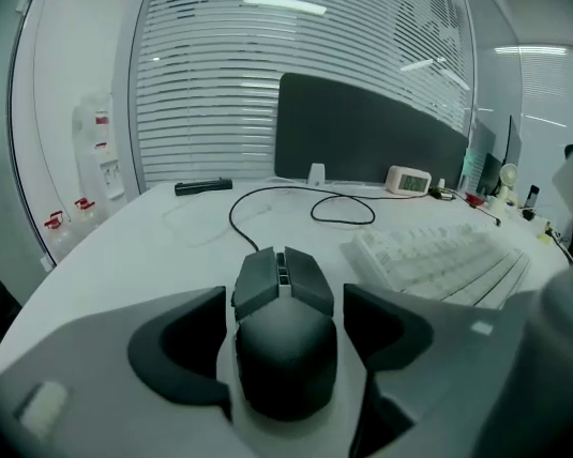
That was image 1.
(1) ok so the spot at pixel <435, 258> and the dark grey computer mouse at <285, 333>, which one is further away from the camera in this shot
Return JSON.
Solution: {"result": "spot at pixel <435, 258>"}
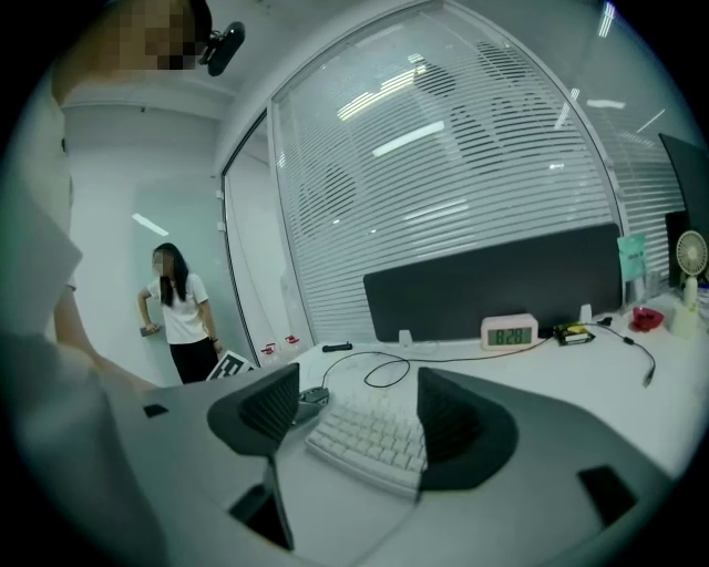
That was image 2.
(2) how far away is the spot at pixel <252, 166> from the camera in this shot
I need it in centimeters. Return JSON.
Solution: {"result_cm": 163.4}
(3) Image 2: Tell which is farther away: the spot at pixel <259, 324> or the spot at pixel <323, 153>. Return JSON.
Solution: {"result": "spot at pixel <259, 324>"}
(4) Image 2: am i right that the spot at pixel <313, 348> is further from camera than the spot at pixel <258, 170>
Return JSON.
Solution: {"result": false}
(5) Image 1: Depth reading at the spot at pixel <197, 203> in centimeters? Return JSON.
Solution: {"result_cm": 26.1}
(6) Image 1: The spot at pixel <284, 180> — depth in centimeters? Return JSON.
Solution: {"result_cm": 37.4}
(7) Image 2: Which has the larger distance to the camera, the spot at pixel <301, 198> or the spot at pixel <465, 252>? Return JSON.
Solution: {"result": "spot at pixel <301, 198>"}
